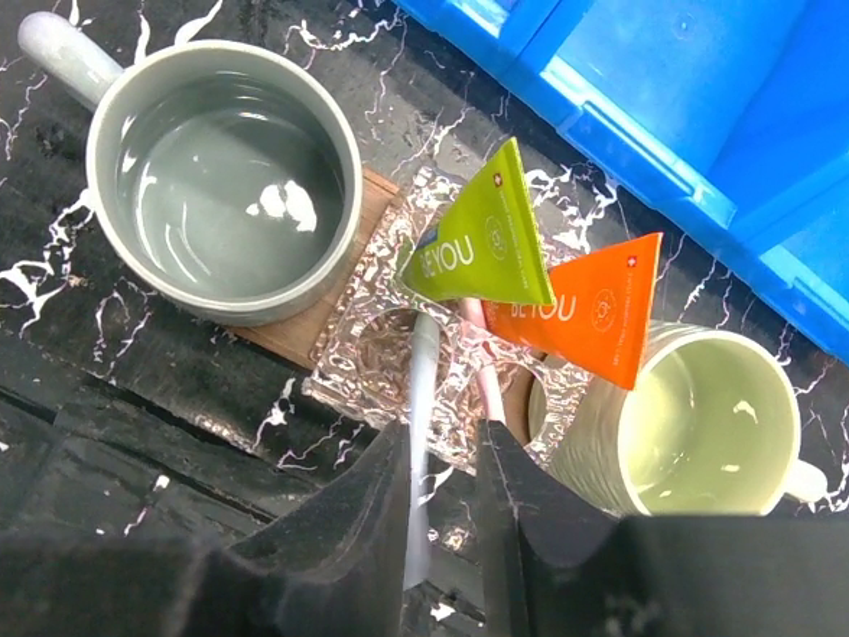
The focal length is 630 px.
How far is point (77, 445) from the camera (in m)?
0.307
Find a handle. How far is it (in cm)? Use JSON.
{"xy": [54, 44], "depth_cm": 20.2}
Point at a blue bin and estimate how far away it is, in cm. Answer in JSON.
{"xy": [832, 130], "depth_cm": 29.7}
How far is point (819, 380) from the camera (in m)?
0.418
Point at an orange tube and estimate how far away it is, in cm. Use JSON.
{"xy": [589, 328], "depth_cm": 20.2}
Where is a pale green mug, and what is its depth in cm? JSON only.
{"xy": [679, 447], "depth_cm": 33.0}
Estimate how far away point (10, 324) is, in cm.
29.4
